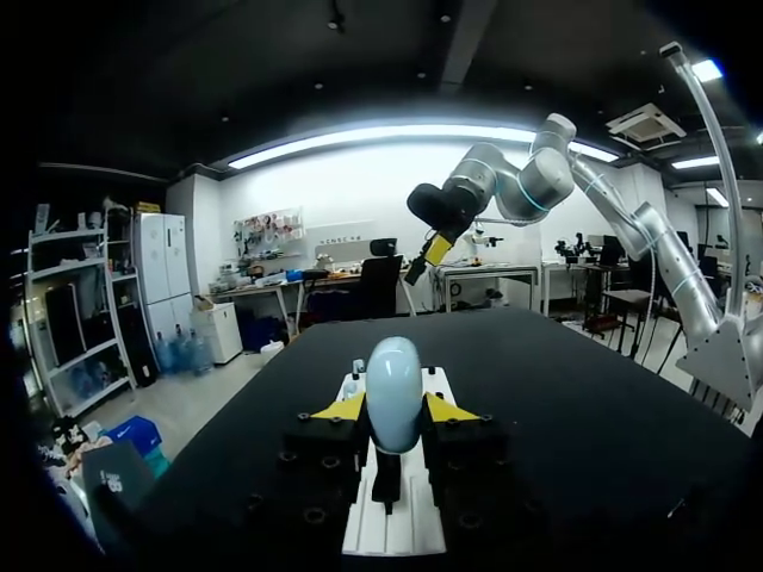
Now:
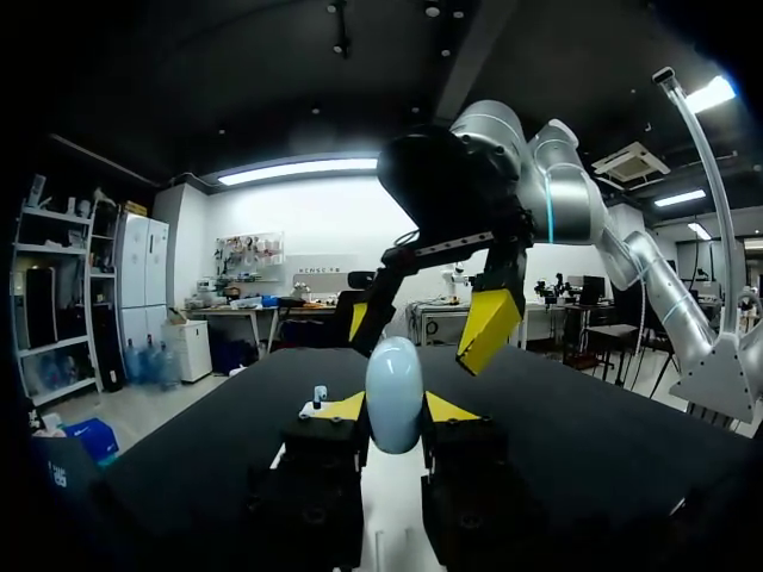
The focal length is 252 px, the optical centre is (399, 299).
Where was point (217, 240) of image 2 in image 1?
[235, 222]
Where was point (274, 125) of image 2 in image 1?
[279, 105]
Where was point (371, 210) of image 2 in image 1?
[387, 177]
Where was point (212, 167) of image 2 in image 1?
[220, 154]
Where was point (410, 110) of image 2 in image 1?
[416, 76]
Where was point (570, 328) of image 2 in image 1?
[591, 288]
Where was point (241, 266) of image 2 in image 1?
[262, 244]
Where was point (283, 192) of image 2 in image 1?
[296, 168]
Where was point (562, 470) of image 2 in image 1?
[561, 430]
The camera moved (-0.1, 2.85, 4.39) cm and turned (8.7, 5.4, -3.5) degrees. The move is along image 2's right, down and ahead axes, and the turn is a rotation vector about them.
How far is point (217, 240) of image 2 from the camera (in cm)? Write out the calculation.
Match in image 1: (235, 222)
Lens distortion: too large to triangulate
Estimated depth ≈ 288.4 cm
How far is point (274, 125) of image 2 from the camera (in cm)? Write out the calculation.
Match in image 1: (279, 105)
Lens distortion: too large to triangulate
Estimated depth ≈ 237.1 cm
